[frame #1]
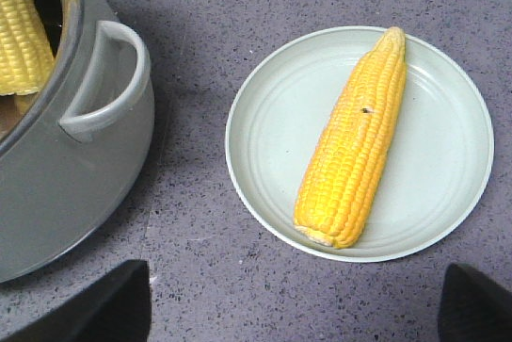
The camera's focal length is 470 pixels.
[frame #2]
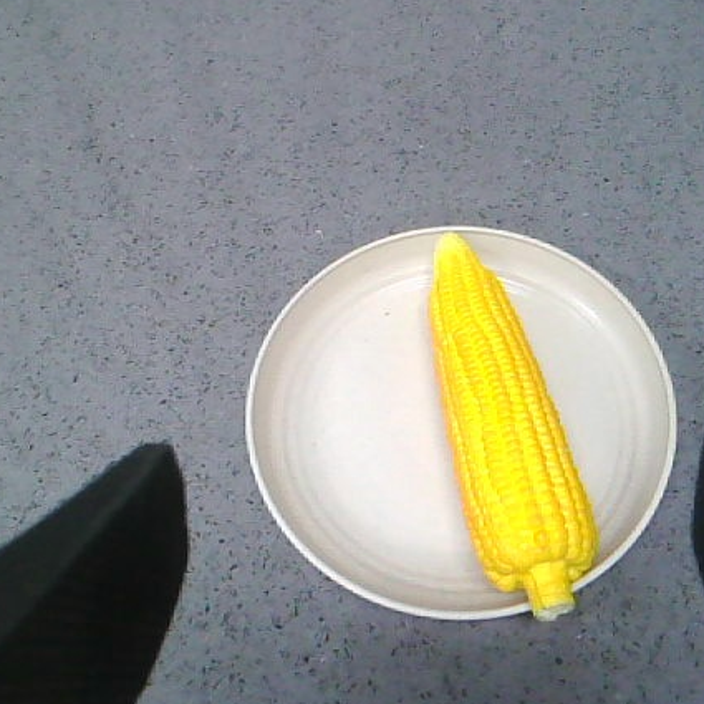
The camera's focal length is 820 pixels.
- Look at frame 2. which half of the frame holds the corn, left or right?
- Right.
